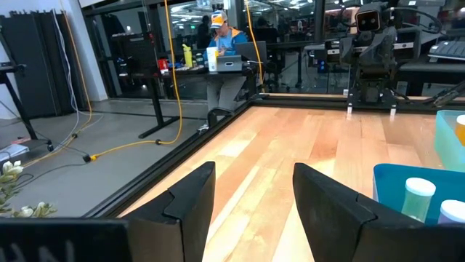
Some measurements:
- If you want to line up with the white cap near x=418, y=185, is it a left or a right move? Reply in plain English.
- For alignment with the white cap near x=418, y=185, the direction of travel is right.
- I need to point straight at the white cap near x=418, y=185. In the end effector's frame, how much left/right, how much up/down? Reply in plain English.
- The sideways and vertical offset from the gripper's axis to the white cap near x=418, y=185 is 188mm to the right and 83mm down.
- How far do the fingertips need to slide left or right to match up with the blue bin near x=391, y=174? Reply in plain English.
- Taken left-right from the claw, the blue bin near x=391, y=174 is located 188mm to the right.
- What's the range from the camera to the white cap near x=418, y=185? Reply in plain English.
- The distance from the camera to the white cap near x=418, y=185 is 250mm.
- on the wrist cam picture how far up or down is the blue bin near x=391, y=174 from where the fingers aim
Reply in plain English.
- Aligning the fingers with the blue bin near x=391, y=174, as seen in the wrist camera, takes a vertical move of 95mm down.
